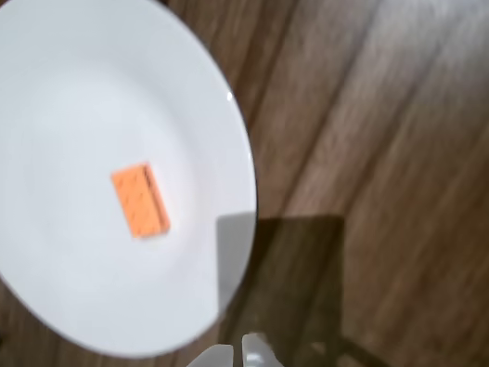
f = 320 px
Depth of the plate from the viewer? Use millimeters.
about 181 millimetres
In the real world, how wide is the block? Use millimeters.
about 21 millimetres
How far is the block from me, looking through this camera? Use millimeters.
about 159 millimetres
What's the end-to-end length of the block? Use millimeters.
about 37 millimetres
